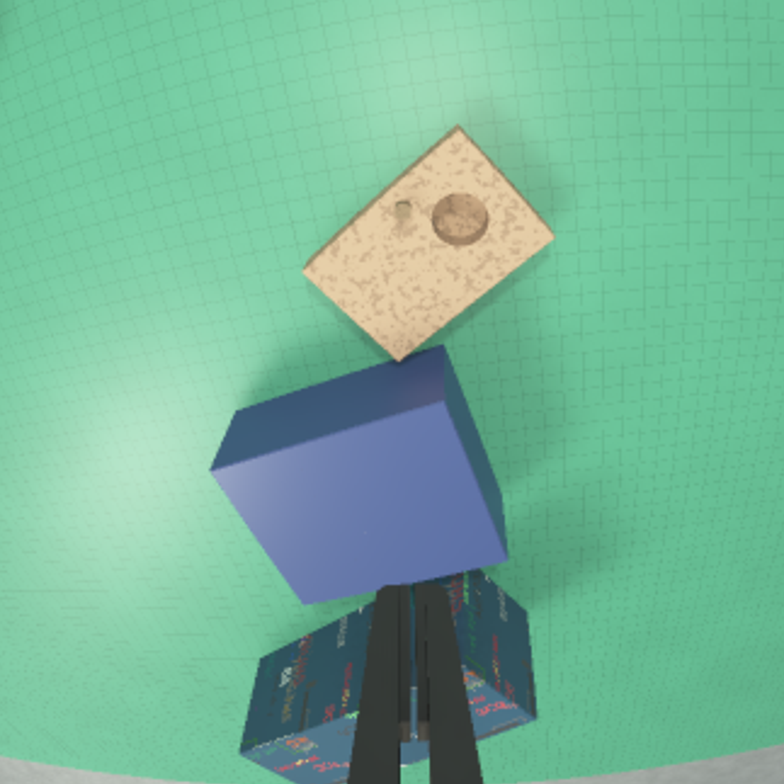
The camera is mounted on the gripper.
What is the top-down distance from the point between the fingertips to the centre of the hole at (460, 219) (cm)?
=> about 1.5cm
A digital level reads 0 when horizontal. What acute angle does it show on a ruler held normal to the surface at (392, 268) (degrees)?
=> about 90°
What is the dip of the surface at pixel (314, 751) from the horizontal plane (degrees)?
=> about 0°
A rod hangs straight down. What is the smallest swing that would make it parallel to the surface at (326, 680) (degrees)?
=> about 0°
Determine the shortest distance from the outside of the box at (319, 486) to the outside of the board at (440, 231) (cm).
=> about 0.6cm
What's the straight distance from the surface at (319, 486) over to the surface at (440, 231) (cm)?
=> about 13.9cm
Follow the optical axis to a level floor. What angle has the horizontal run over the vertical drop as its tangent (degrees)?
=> about 32°
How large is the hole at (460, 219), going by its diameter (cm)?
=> about 2.6cm
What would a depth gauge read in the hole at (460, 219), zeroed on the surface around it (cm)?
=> about 1.5cm
